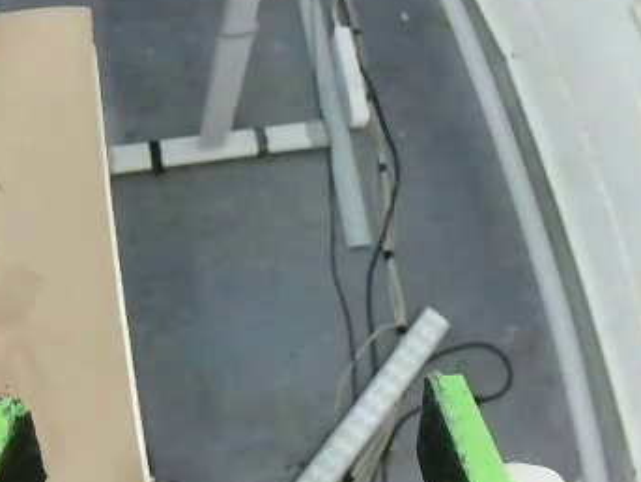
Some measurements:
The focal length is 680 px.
In this picture, how far from the camera is the surface at (621,430)? Tell me briefly.

The surface at (621,430) sits about 134 centimetres away.

In this picture, how far from the camera is the surface at (339,318)? Tell me briefly.

The surface at (339,318) sits about 138 centimetres away.

In this picture, how far from the camera is the surface at (341,71)? Tell me briefly.

The surface at (341,71) sits about 153 centimetres away.

In this picture, how far from the camera is the surface at (350,460)? Tell me briefly.

The surface at (350,460) sits about 128 centimetres away.

In this picture, how far from the camera is the surface at (283,370)? Tell me briefly.

The surface at (283,370) sits about 132 centimetres away.

In this picture, how far from the camera is the surface at (281,122)? Tell me briefly.

The surface at (281,122) sits about 149 centimetres away.

